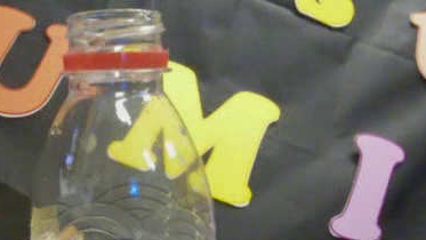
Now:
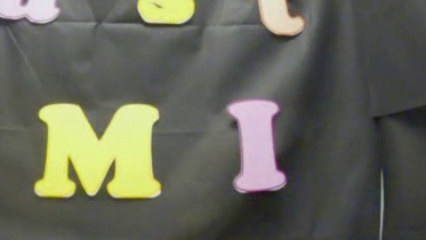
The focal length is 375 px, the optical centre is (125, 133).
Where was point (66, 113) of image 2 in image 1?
[177, 76]
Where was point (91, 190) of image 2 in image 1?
[172, 172]
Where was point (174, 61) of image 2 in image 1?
[314, 64]
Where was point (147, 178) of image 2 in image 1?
[240, 183]
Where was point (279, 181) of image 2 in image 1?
[374, 236]
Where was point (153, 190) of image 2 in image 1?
[241, 198]
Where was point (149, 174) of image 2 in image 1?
[244, 178]
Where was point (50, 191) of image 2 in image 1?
[125, 157]
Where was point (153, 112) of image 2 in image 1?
[273, 111]
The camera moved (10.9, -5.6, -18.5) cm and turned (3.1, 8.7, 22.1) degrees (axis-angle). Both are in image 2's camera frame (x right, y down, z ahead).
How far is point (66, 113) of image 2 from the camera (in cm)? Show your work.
Match in image 1: (177, 76)
Lens distortion: too large to triangulate
Estimated depth ≈ 108.7 cm
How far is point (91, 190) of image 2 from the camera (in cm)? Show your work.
Match in image 1: (172, 172)
Lens distortion: too large to triangulate
Estimated depth ≈ 101.3 cm
